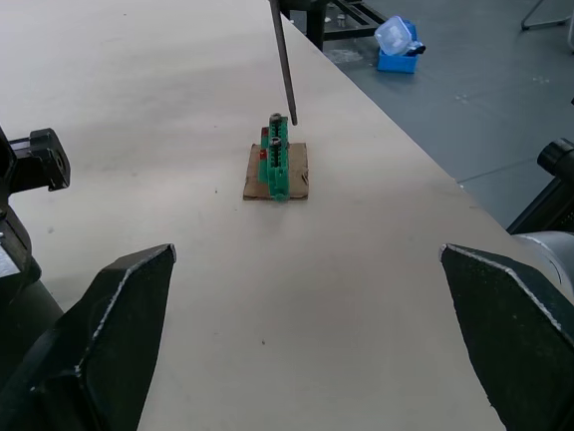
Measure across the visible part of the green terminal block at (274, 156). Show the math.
Physical size ≈ 1.2 cm
Edges: (260, 157), (287, 156)
Apparent size = √((287 - 260)² + (157 - 156)²) = 27 px
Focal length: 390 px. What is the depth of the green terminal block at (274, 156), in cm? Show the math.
Depth = focal length × physical size / apparent size = 390 × 1.2 / 27 = 17.3 cm
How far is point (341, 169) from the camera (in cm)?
18.0
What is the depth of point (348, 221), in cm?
15.6
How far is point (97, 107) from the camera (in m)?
0.229
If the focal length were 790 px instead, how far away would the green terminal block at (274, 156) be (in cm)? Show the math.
Depth = focal length × physical size / apparent size = 790 × 1.2 / 27 = 35.1 cm
